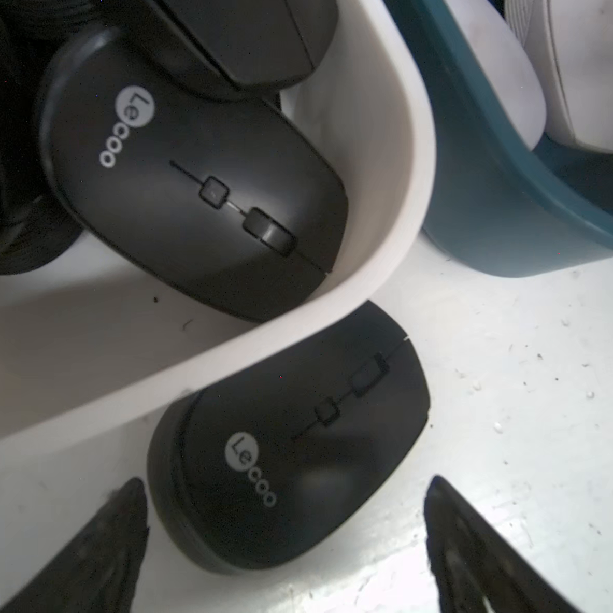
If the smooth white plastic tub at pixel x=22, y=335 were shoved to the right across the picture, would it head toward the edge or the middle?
the middle
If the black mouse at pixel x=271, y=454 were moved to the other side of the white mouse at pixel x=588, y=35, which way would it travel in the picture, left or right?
right
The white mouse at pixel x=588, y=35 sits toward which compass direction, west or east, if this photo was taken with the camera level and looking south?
west
